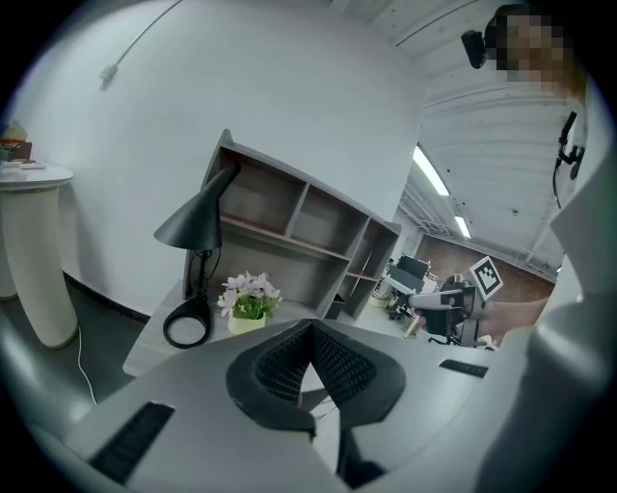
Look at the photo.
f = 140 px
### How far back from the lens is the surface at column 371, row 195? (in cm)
I'd estimate 75.3 centimetres.

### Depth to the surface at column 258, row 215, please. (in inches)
Roughly 22.5 inches from the viewpoint.

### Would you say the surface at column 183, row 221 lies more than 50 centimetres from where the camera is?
no

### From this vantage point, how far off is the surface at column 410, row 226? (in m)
That's 4.732 metres.

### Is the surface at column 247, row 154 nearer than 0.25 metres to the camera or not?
no

